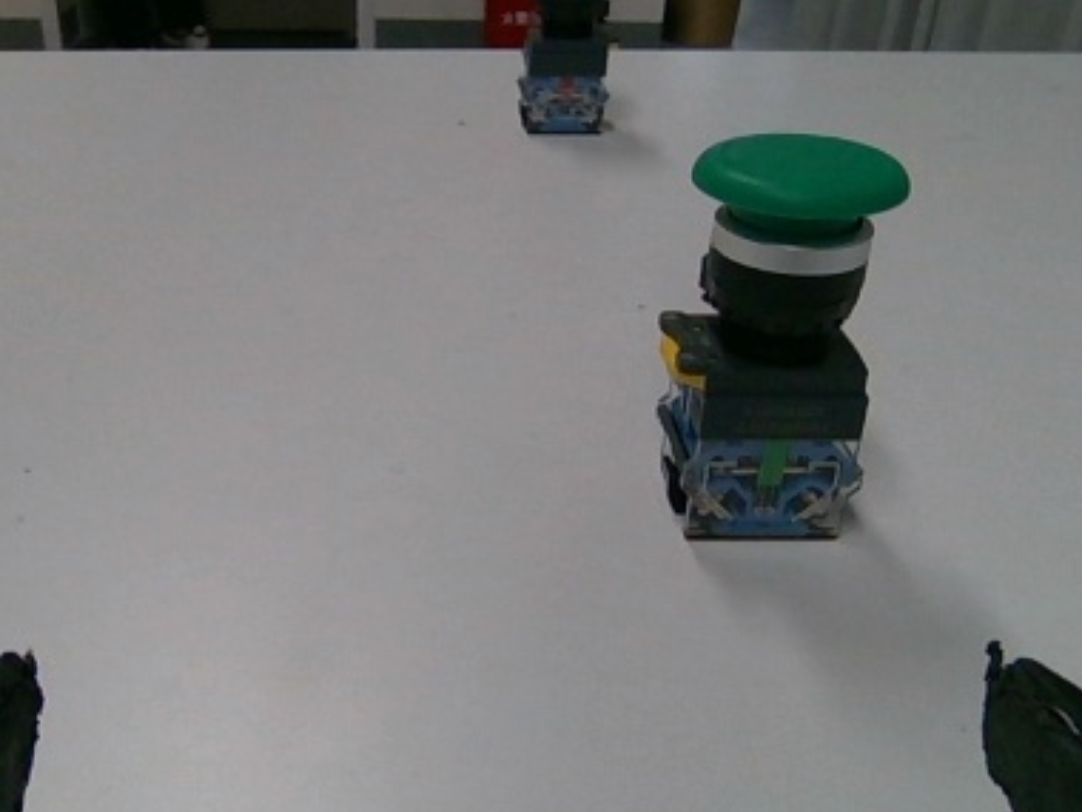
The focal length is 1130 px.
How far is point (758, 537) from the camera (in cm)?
24.3
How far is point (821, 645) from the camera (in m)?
0.216
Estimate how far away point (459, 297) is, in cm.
35.0
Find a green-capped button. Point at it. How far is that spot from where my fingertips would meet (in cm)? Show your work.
Where the fingertips would meet: at (488, 687), depth ≈ 10.0 cm
Green-capped button: at (787, 180), depth ≈ 20.2 cm
Forward = object depth − fingertip depth = 20.2 − 10.0 = 10.2 cm
Right of the fingertips ≈ 6.1 cm
Down from the fingertips ≈ -6.8 cm
Straight-line distance = √(forward² + right² + down²) = √(10.2² + 6.1² + (-6.8)²) = 13.7 cm
